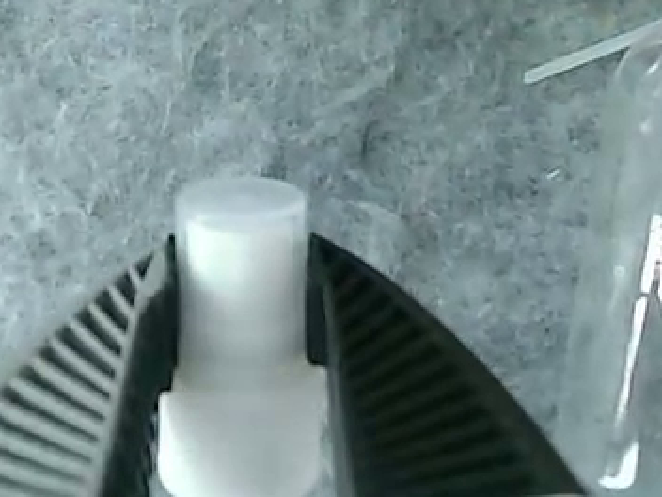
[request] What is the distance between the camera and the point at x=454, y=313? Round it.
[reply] 19 centimeters
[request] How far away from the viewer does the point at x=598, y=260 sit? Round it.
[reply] 19 centimeters
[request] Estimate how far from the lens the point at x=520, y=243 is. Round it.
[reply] 19 centimeters
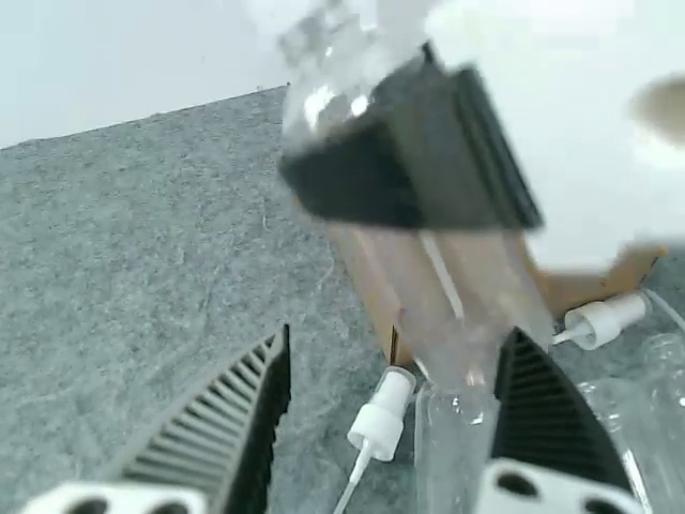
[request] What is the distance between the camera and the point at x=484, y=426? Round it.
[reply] 22 centimeters
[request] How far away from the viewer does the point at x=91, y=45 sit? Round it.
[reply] 37 centimeters
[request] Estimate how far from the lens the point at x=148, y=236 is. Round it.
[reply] 31 centimeters
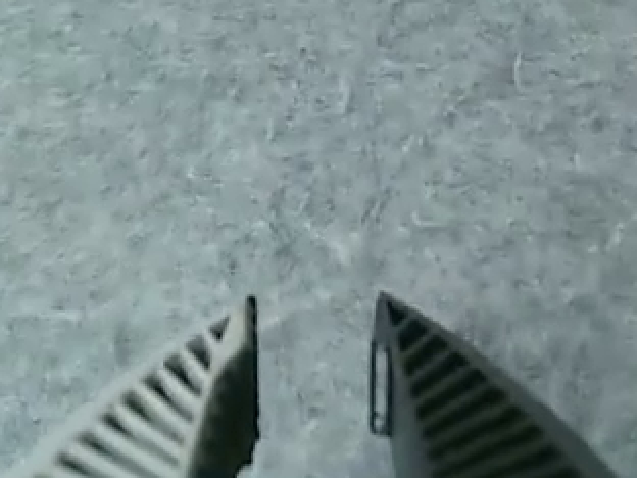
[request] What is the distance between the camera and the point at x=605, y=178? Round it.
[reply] 25 centimeters
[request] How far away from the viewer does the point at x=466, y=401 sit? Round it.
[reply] 11 centimeters
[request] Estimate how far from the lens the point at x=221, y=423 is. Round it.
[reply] 11 centimeters
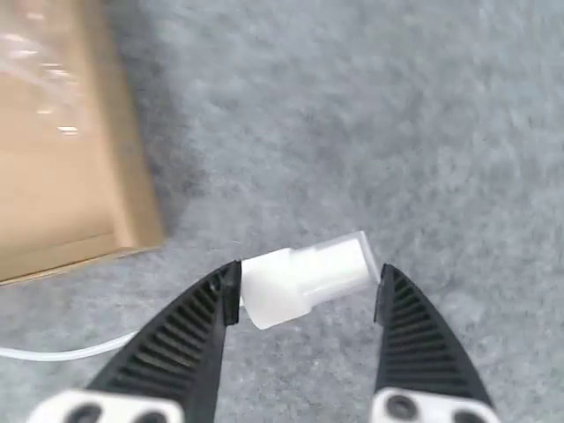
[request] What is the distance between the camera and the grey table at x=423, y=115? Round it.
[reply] 22 centimeters
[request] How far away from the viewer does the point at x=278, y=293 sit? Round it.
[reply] 14 centimeters
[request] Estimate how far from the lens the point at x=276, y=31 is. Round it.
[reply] 22 centimeters
